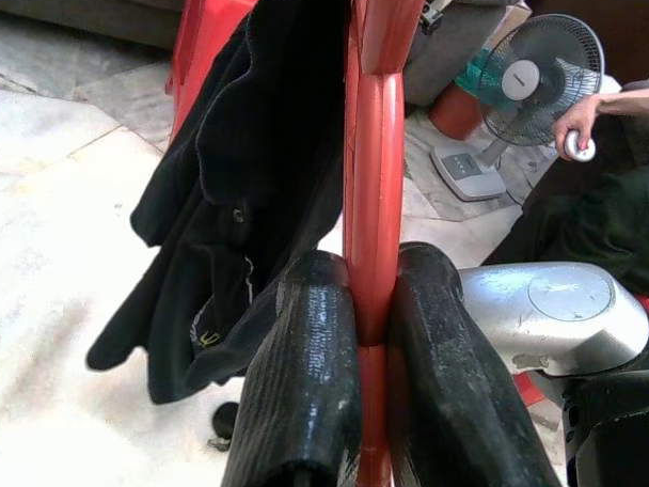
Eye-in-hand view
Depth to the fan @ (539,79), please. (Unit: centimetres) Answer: 119.1 cm
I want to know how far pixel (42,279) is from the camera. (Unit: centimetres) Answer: 79.5 cm
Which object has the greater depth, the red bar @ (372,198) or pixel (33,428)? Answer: pixel (33,428)
